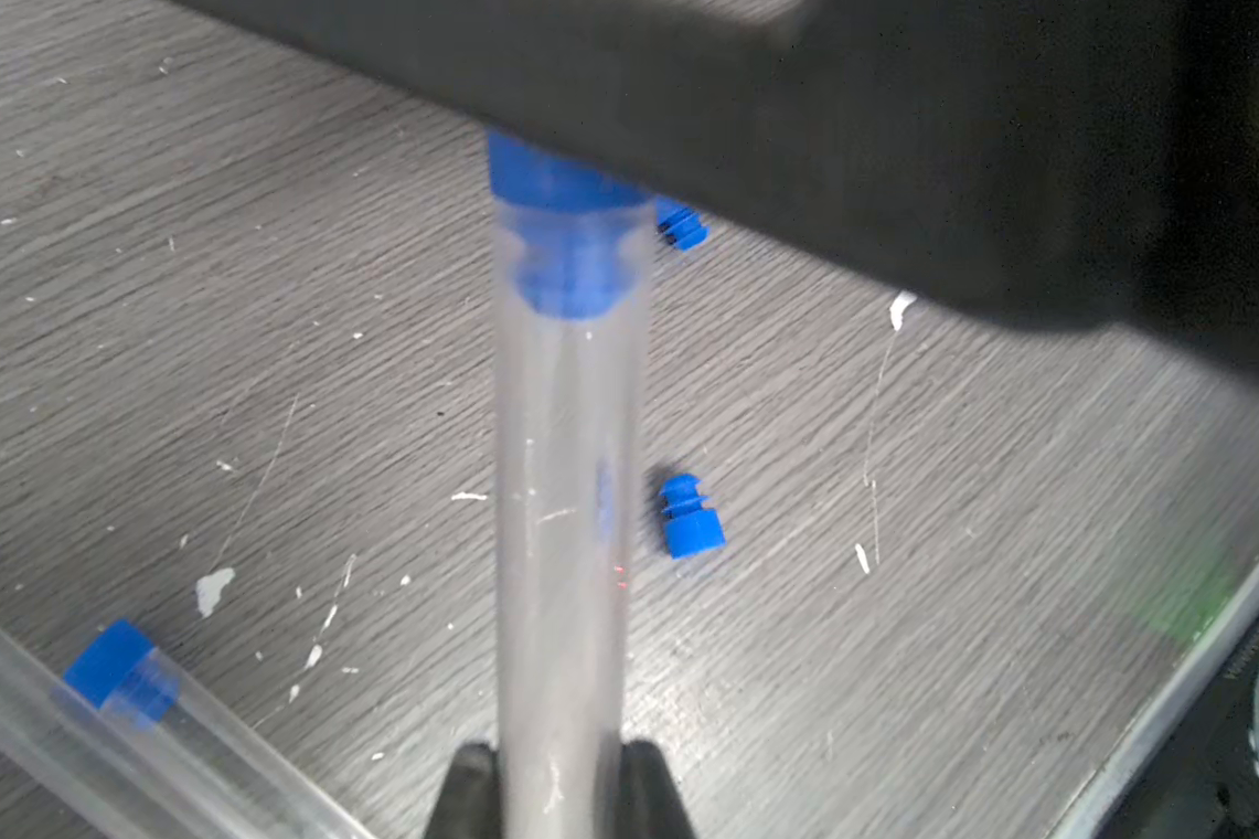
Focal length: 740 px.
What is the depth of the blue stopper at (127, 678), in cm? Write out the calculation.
Actual size ≈ 2.2 cm
Edges: (89, 645), (166, 712)
Apparent size = √((166 - 89)² + (712 - 645)²) = 102 px
Distance = focal length × actual size / apparent size = 740 × 2.2 / 102 = 16.0 cm
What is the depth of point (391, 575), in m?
0.191
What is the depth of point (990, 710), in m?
0.236
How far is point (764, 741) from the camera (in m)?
0.211
